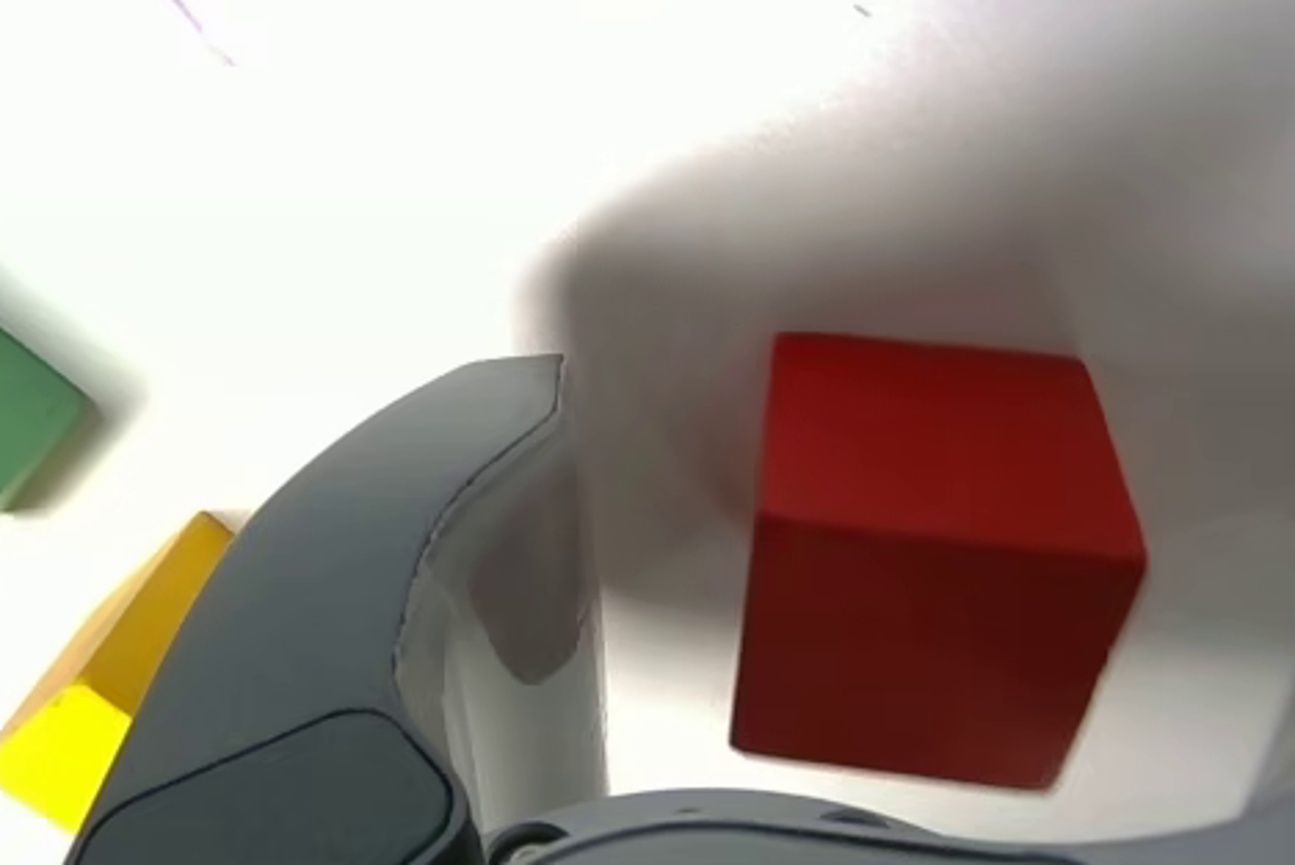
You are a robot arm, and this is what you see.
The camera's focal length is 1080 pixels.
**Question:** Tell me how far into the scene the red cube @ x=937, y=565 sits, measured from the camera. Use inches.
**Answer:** 4.5 inches.

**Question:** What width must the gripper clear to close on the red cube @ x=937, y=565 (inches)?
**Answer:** 1.5 inches.

